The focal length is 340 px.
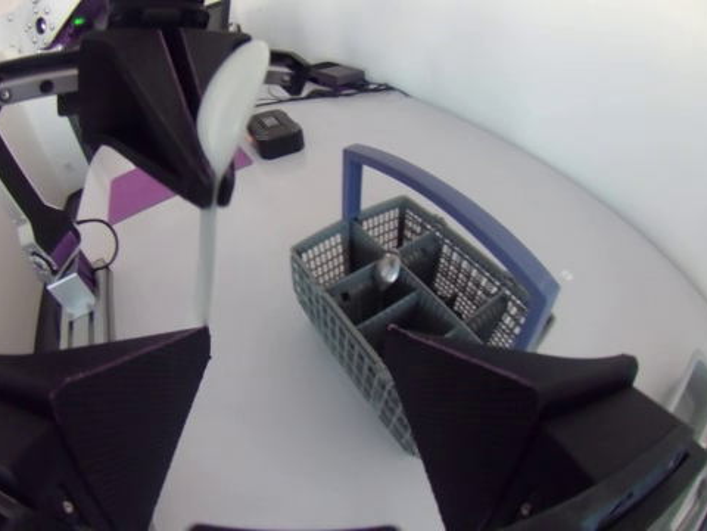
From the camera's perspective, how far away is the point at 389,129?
0.770 metres

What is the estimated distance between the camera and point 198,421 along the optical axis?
311 mm

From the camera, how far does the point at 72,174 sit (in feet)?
6.907

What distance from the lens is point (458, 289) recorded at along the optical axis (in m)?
0.351

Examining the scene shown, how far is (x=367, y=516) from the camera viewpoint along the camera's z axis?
24.9 centimetres

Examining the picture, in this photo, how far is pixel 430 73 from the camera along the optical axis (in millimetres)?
827

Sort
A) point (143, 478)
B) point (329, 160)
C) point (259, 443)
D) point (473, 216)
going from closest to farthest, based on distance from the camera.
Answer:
1. point (143, 478)
2. point (473, 216)
3. point (259, 443)
4. point (329, 160)

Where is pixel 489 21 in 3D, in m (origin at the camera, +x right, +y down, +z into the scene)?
(0.341, -0.543, 0.574)

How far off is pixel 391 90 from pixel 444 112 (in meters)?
0.242

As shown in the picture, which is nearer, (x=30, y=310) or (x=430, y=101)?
(x=430, y=101)

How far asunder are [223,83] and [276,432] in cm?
32.3

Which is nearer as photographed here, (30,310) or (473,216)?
(473,216)

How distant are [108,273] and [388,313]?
460 mm

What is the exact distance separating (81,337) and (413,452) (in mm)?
428

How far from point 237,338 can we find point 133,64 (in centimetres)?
35.8

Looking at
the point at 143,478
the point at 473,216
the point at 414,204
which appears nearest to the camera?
the point at 143,478

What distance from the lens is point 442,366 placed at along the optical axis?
7.8 cm

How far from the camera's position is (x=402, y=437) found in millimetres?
282

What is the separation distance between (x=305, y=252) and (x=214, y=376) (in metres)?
0.183

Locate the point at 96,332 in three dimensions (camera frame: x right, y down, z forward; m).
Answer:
(-0.331, 0.095, 0.339)

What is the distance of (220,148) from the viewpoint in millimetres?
85

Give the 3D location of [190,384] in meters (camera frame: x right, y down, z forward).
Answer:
(-0.047, 0.036, 0.087)

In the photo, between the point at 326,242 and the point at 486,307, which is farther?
the point at 326,242
